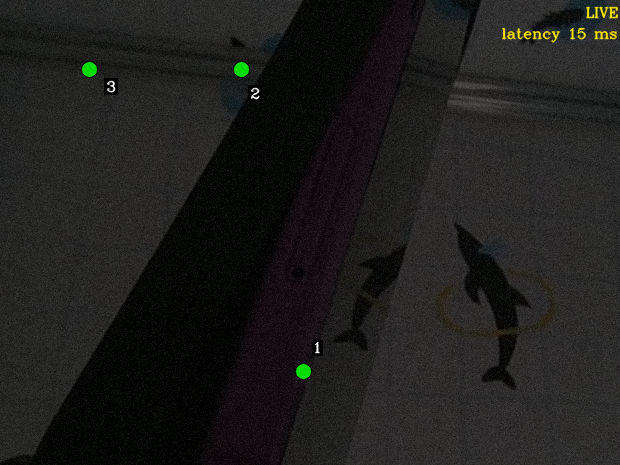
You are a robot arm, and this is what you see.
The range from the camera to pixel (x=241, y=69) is 78 cm.
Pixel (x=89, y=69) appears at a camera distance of 79 cm.
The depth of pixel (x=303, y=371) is 7 cm.
